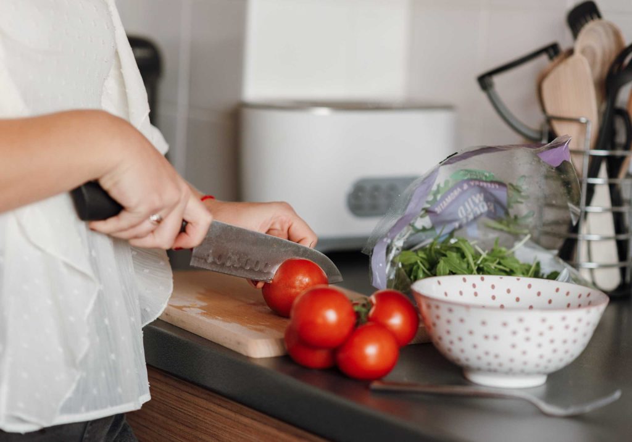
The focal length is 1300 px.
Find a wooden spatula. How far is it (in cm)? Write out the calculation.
Position in the image: (581, 103)
Opposite edges: (564, 59), (608, 287)
Apparent size = √((608 − 564)² + (287 − 59)²) = 232 px
True size ≈ 26.3 cm
Distance = focal length × true size ÷ apparent size = 1300 × 26.3 ÷ 232 = 147.4 cm
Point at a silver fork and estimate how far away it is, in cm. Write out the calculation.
Position in the image: (496, 394)
Opposite edges: (371, 383), (615, 399)
Apparent size = √((615 − 371)² + (399 − 383)²) = 245 px
True size ≈ 19.3 cm
Distance = focal length × true size ÷ apparent size = 1300 × 19.3 ÷ 245 = 102.4 cm
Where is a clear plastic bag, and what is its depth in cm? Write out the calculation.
Position in the image: (485, 208)
Opposite edges: (370, 239), (578, 184)
Apparent size = √((578 − 370)² + (239 − 184)²) = 215 px
True size ≈ 21.3 cm
Distance = focal length × true size ÷ apparent size = 1300 × 21.3 ÷ 215 = 128.8 cm
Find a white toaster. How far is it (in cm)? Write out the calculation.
Position in the image: (340, 160)
Opposite edges: (241, 170), (453, 147)
Apparent size = √((453 − 241)² + (170 − 147)²) = 213 px
True size ≈ 27.6 cm
Distance = focal length × true size ÷ apparent size = 1300 × 27.6 ÷ 213 = 168.5 cm
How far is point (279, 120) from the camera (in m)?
1.648
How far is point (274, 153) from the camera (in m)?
1.659
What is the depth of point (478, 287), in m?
1.150
